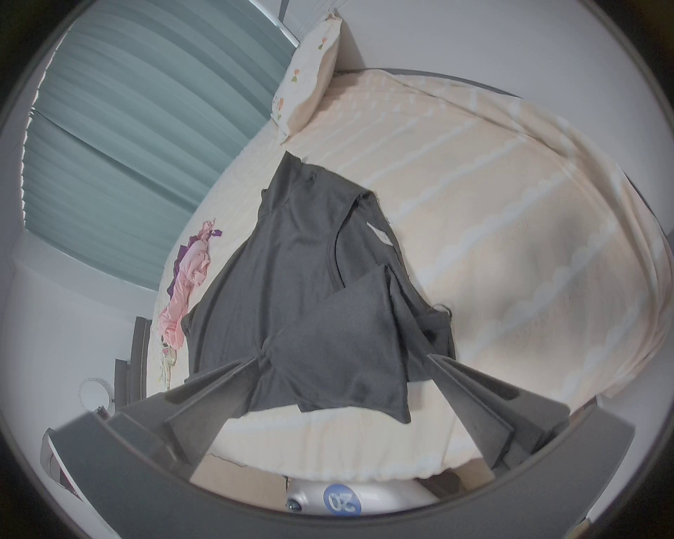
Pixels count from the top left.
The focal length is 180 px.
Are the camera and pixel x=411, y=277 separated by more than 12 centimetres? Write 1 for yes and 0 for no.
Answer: 1
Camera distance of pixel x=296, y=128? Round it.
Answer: Close to 47 centimetres.
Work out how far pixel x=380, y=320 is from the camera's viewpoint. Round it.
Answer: About 16 centimetres from the camera.
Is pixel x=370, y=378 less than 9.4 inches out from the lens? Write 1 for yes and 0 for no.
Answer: 1
